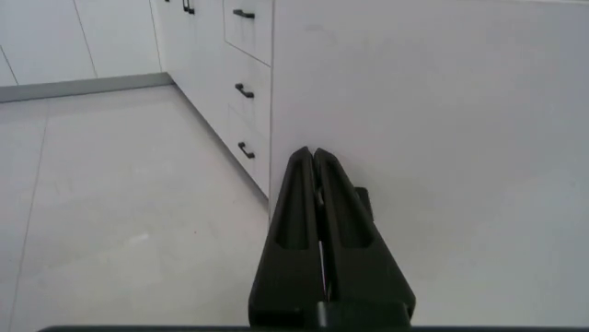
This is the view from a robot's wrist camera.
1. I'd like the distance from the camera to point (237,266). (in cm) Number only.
85.1
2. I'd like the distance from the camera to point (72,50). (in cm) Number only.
172.0
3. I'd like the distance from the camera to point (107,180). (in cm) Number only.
117.9
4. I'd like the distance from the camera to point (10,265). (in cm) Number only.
85.0
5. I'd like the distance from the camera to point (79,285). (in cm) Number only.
79.8
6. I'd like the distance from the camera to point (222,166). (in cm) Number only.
125.5
